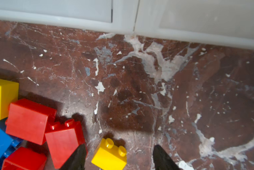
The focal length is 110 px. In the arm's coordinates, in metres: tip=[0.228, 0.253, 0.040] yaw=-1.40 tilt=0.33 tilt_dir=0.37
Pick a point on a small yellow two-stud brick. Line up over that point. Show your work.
Small yellow two-stud brick: pixel (109, 158)
Going straight down, the gripper lands at: (119, 129)
Gap right in the picture ≈ -0.009 m
Gap up in the picture ≈ -0.022 m
Picture right, in the arm's axes = (cos(yaw), sin(yaw)) = (cos(-1.40), sin(-1.40)) = (0.170, -0.985)
Picture up, in the arm's axes = (-sin(yaw), cos(yaw)) = (0.985, 0.170)
Move = gap right × picture right + gap up × picture up = -0.009 × (0.170, -0.985) + (-0.022) × (0.985, 0.170) = (-0.023, 0.005) m
Target = tip + move = (0.228, 0.253) + (-0.023, 0.005) = (0.205, 0.258) m
Length of the move = √((-0.023)² + 0.005²) = 0.024 m
Lined up before moving (within 0.02 m)? 0.024 ≥ 0.02, so no
